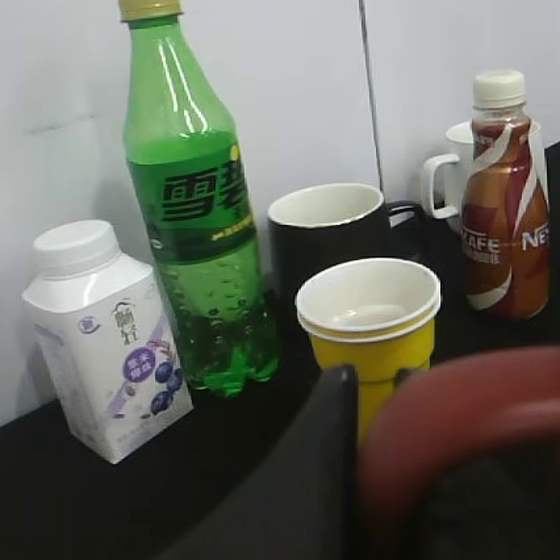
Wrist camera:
true width of the brown coffee bottle at (506,207) (mm): 52
line length the yellow cup at (366,312) to the green bottle at (182,145) (mm): 129
est. length of the brown coffee bottle at (506,207) (mm): 162
the brown coffee bottle at (506,207) camera distance (mm): 412
the black mug/the yellow cup closer to camera: yellow cup
